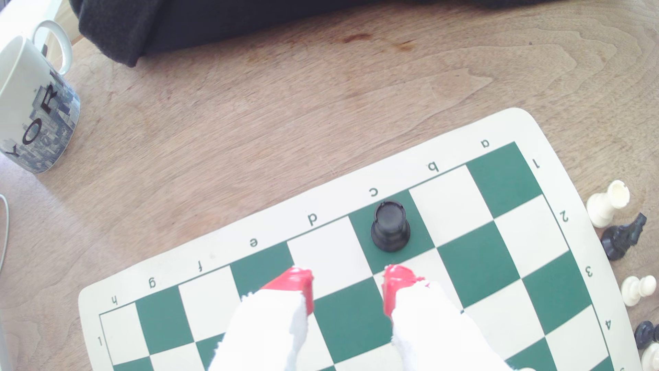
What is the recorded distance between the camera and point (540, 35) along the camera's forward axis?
272mm

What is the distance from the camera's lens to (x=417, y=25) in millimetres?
285

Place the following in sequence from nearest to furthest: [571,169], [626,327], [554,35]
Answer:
[626,327] → [571,169] → [554,35]

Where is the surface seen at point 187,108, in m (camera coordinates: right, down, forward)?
(-0.115, -0.062, 0.283)

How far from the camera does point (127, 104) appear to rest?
0.971 feet

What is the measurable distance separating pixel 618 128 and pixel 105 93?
0.415 meters

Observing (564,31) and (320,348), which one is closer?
(320,348)

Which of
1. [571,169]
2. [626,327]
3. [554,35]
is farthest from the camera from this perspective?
[554,35]

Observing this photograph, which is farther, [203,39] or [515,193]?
[203,39]

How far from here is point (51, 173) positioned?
28.7 cm

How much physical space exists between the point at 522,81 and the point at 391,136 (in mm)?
102

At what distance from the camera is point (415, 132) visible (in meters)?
0.254

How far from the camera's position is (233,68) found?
29.0cm

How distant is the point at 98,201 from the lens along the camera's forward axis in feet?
0.878

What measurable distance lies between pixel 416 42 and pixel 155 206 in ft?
0.696

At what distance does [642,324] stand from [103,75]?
18.61 inches

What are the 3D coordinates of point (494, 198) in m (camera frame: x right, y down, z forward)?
(0.086, 0.002, 0.232)

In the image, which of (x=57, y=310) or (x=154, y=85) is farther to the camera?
(x=154, y=85)

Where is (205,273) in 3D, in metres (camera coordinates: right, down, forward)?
(-0.084, 0.048, 0.237)

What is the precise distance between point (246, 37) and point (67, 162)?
0.188 metres

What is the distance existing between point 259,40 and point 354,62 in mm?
78

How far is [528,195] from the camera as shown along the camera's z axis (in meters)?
0.230

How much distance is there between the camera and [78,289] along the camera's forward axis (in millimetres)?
245
